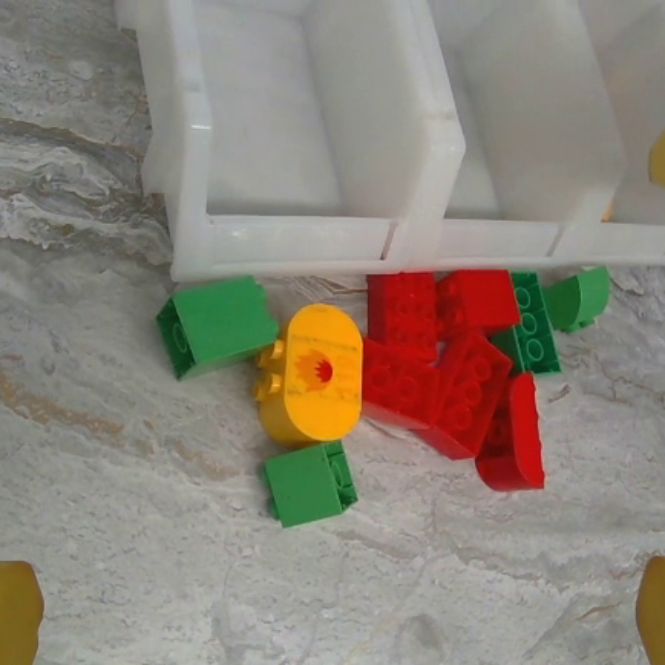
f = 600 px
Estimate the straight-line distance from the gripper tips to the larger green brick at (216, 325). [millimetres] 174 millimeters
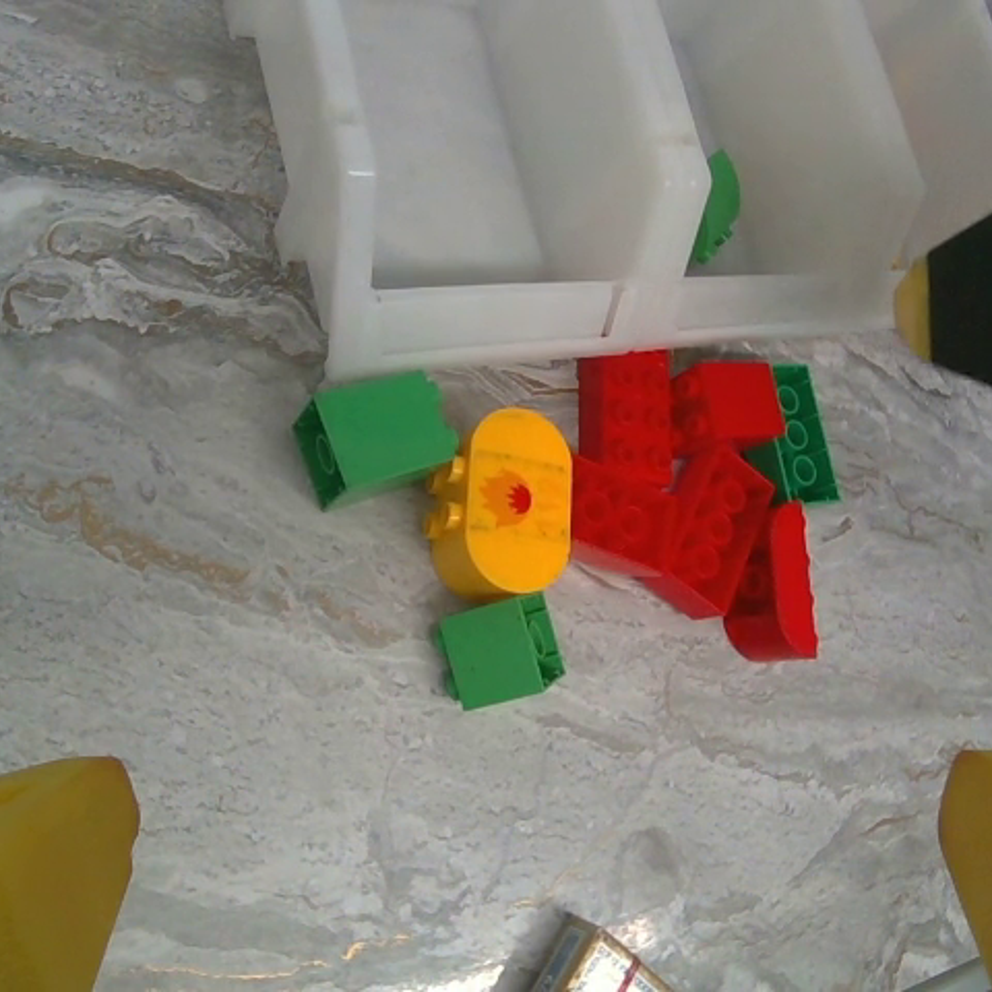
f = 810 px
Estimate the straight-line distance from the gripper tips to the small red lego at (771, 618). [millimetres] 243 millimeters
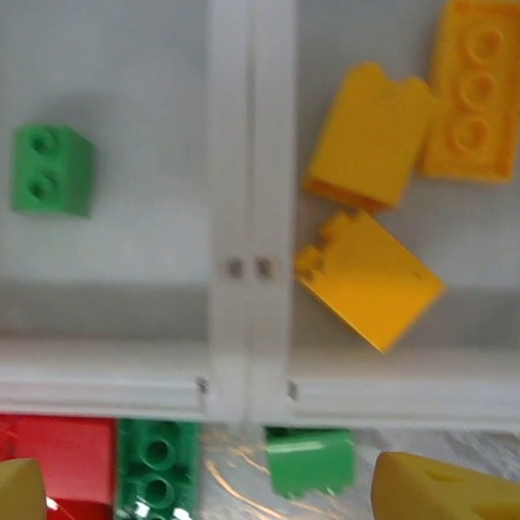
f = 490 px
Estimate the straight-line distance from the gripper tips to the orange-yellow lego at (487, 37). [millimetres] 184 millimeters
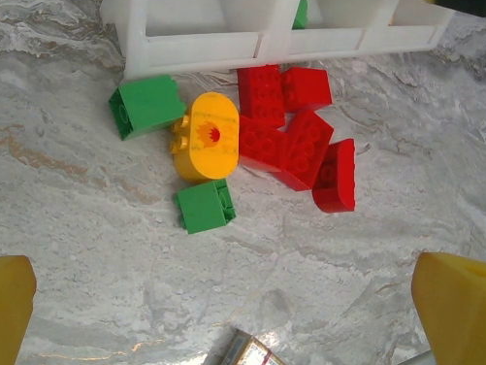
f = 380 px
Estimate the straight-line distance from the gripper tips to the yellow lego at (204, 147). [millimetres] 173 millimeters
